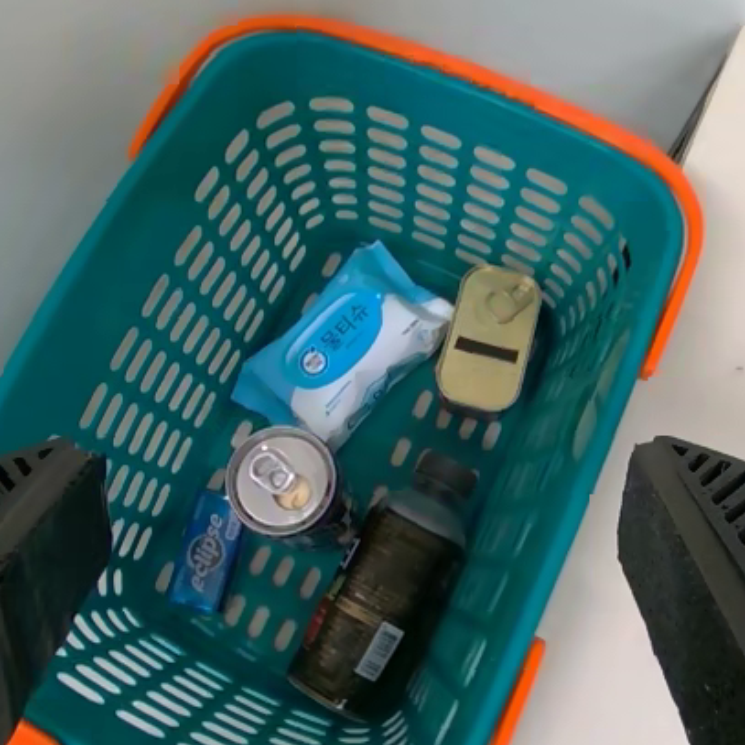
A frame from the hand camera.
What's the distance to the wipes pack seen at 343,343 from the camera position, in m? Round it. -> 0.47 m
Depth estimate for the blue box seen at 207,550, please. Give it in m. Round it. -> 0.47 m
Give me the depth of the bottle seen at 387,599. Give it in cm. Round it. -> 42 cm
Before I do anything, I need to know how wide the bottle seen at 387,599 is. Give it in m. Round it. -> 0.06 m
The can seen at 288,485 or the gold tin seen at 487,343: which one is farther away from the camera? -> the gold tin
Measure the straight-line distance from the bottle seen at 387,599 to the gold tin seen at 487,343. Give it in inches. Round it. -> 7 in
